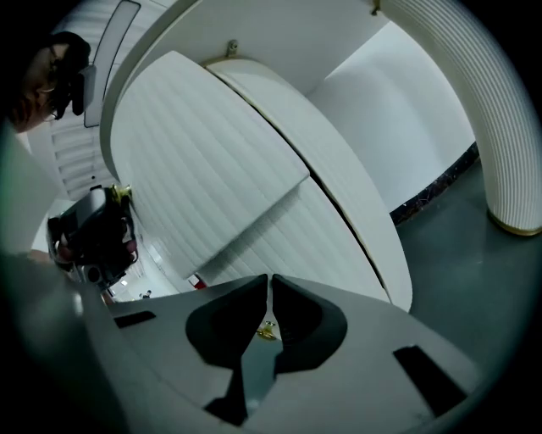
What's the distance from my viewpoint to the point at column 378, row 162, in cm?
approx. 45 cm
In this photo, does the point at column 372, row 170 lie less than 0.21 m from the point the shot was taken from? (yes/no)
no
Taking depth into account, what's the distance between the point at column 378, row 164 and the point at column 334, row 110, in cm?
approx. 31 cm
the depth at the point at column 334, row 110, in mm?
approx. 448 mm
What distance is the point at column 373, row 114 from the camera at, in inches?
approx. 15 in
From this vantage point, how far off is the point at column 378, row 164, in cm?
approx. 45 cm
